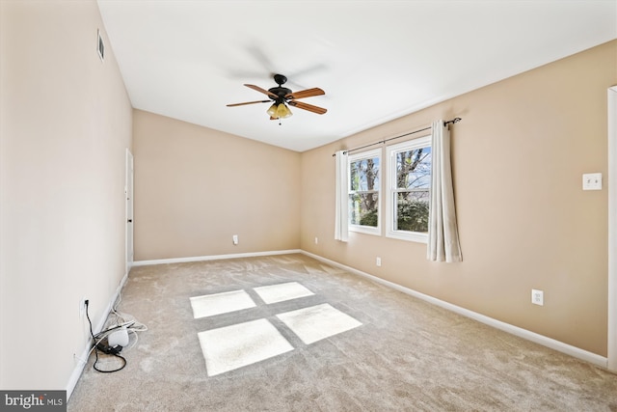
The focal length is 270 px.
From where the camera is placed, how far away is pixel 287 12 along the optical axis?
7.01 feet

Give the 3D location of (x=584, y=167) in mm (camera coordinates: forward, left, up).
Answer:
(2129, -2139, 299)

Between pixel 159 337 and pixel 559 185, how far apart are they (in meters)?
3.64

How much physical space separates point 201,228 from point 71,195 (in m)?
3.78

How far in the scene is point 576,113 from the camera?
2168mm

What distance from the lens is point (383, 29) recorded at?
85.4 inches

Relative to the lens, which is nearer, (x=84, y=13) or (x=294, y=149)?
(x=84, y=13)

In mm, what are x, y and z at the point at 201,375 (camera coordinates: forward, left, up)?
(1897, 735, -1171)

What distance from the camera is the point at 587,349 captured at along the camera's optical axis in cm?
211

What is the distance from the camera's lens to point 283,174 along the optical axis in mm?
6426

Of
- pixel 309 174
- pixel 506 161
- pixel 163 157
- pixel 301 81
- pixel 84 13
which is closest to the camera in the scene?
pixel 84 13

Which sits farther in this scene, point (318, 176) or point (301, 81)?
point (318, 176)

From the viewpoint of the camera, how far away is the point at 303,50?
2.58 metres

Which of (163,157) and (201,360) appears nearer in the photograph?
(201,360)

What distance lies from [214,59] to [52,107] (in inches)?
72.1

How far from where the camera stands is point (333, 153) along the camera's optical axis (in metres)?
5.34

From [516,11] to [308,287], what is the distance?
3536mm

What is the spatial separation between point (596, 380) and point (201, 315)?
328 centimetres

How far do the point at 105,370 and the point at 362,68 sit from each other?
10.9ft

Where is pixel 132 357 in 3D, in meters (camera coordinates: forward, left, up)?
(2.12, 1.35, -1.17)

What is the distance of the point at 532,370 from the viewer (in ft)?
6.52

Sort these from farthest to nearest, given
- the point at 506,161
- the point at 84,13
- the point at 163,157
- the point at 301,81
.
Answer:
1. the point at 163,157
2. the point at 301,81
3. the point at 506,161
4. the point at 84,13

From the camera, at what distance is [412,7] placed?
1912 millimetres
